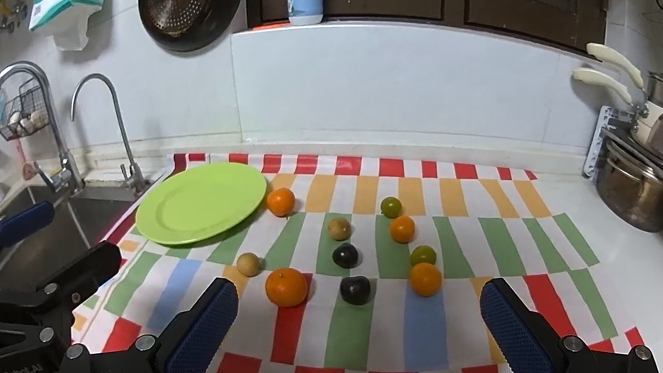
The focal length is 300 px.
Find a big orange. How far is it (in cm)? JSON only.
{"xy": [286, 287], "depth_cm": 25.8}
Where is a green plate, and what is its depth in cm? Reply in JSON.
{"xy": [182, 217], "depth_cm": 38.0}
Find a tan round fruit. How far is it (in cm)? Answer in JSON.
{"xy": [249, 264], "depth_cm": 29.4}
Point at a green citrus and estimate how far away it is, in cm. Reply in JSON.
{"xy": [391, 206], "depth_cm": 38.6}
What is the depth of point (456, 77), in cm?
44.9
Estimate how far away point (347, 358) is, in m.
0.224
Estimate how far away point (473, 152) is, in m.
0.502
